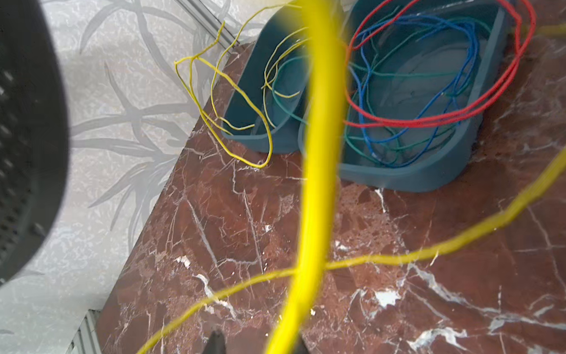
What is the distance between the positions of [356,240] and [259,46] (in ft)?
1.19

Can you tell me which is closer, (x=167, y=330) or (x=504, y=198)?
(x=504, y=198)

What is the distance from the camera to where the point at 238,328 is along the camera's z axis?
0.35m

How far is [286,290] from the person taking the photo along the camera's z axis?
1.106ft

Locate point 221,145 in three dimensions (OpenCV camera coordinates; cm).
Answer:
(-12.9, -5.9, 57.1)

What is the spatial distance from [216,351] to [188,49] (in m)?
0.76

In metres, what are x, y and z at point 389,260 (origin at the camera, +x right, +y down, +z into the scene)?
(0.099, 0.075, 0.285)

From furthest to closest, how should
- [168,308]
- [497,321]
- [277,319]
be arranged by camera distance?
[168,308]
[277,319]
[497,321]

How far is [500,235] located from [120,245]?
72.4 cm

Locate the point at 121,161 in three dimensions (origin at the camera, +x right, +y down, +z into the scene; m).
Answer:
(-0.388, -0.034, 0.644)

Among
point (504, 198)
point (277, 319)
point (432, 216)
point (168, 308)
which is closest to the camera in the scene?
point (504, 198)

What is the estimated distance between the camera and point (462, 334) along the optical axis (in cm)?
23.3

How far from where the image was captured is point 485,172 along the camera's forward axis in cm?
27.1

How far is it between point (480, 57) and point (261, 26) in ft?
1.65

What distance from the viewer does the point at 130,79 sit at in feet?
2.07

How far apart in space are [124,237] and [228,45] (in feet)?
1.78

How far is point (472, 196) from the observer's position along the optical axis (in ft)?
0.88

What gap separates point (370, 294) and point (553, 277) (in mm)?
127

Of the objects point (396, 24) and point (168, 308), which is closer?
point (396, 24)

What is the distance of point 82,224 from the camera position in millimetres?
605

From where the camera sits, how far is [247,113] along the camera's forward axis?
496 mm

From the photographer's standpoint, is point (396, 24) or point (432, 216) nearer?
point (432, 216)

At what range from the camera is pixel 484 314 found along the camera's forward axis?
9.09 inches
